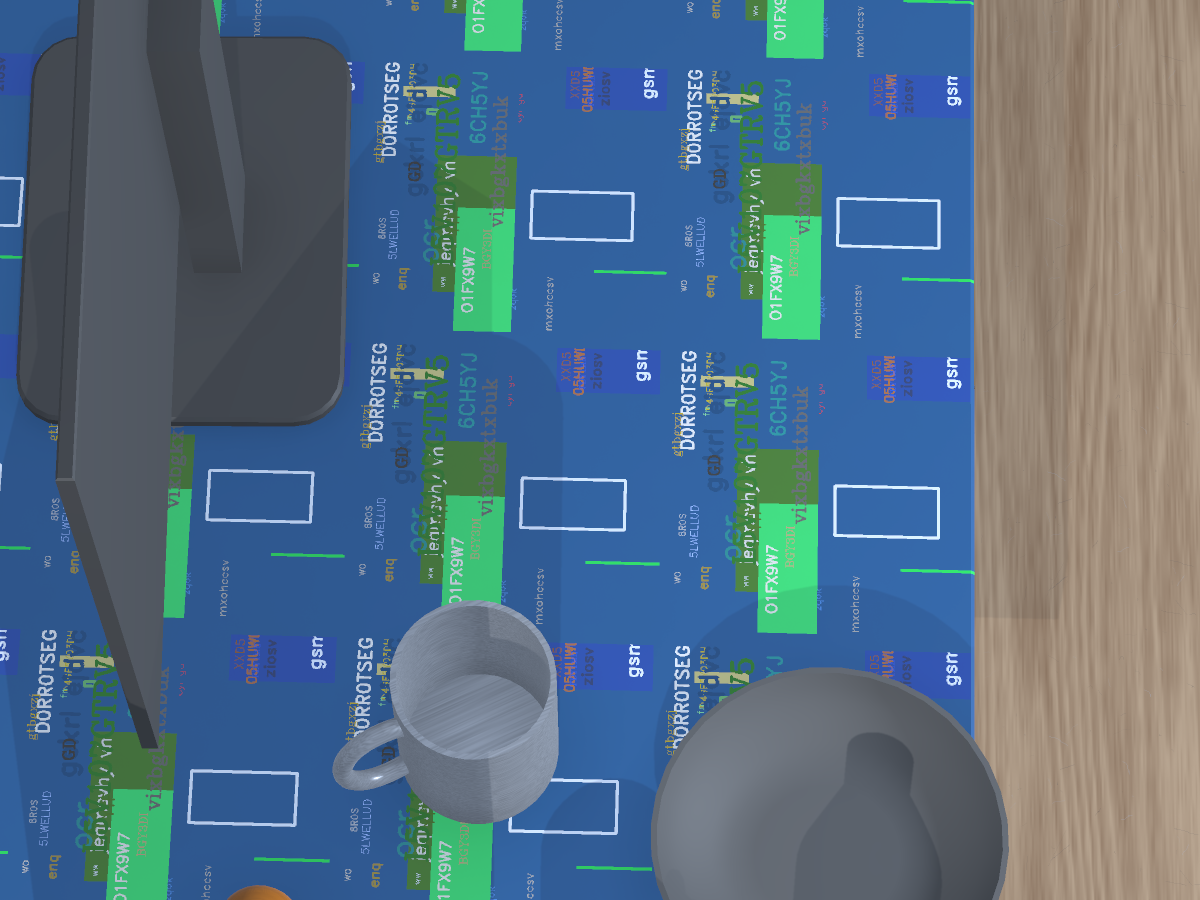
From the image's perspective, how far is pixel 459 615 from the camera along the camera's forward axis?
7.431ft

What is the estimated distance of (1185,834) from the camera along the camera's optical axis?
306.5 centimetres

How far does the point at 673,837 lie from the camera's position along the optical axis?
2.305 m

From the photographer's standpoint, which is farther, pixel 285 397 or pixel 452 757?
pixel 285 397

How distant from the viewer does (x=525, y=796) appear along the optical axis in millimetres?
2315

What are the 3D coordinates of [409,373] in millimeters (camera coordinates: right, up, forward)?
(-99, 40, 2418)

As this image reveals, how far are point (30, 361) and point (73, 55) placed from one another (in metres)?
0.176

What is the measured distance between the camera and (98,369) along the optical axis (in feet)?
6.528

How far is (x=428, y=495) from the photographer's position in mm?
2394

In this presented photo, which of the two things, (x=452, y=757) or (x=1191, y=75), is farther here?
(x=1191, y=75)

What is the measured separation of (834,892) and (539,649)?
200mm

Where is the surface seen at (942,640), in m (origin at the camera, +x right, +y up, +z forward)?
(0.175, -0.097, 2.366)

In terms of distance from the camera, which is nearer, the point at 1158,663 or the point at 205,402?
the point at 205,402

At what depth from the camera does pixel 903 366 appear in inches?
95.22

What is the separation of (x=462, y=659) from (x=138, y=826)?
18.3 centimetres

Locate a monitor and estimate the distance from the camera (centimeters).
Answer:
(174, 273), 233.4 centimeters

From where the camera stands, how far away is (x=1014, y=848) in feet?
10.046

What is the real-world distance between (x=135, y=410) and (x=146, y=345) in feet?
0.192
